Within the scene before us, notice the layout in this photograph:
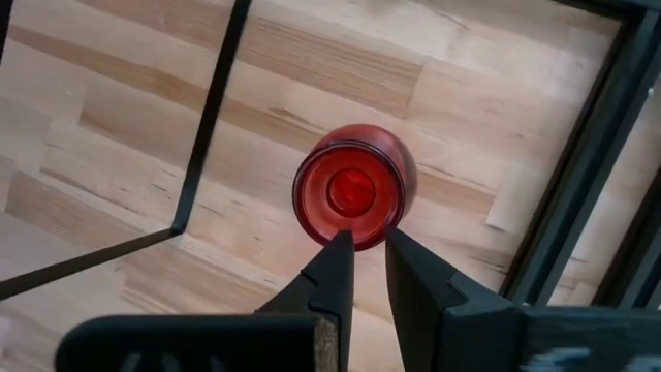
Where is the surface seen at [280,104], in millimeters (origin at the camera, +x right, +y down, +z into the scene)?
(-39, -57, 233)

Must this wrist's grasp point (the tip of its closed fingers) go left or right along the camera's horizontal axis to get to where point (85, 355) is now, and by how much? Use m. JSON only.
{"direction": "left", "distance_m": 0.038}

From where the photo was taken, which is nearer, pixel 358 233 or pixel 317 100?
pixel 358 233

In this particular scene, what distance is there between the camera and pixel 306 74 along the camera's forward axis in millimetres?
228

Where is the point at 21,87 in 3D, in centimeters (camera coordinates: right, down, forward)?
(-24.7, -7.8, 26.0)

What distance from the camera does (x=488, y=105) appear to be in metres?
0.213

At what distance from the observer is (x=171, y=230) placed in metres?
0.252

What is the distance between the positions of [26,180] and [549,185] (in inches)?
15.29

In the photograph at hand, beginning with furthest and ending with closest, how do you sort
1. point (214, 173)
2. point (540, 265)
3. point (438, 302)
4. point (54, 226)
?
point (54, 226) → point (214, 173) → point (540, 265) → point (438, 302)

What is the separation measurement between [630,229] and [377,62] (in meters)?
0.191

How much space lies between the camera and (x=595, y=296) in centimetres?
21.3

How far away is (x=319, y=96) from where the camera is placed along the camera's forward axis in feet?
0.748

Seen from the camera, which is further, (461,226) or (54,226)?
(54,226)

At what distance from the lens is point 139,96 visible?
0.810 feet

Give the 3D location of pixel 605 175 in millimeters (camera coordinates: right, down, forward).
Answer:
(157, -7, 193)

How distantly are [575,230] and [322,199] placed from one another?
0.544 ft

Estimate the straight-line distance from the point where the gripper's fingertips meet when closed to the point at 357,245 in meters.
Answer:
0.017

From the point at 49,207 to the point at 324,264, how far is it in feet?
0.966

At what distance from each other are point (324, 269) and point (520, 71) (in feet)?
0.656

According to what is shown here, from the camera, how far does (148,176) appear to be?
251 millimetres

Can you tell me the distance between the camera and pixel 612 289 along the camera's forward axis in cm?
20.7

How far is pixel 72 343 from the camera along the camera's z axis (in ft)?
0.116

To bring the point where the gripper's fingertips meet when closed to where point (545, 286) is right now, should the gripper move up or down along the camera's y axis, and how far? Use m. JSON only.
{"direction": "down", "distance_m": 0.043}

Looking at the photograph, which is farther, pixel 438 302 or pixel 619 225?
pixel 619 225

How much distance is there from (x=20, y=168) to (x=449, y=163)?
0.332m

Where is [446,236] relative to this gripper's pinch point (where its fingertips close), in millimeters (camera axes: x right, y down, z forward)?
(63, 15, 115)

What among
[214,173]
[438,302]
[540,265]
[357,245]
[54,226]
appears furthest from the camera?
[54,226]
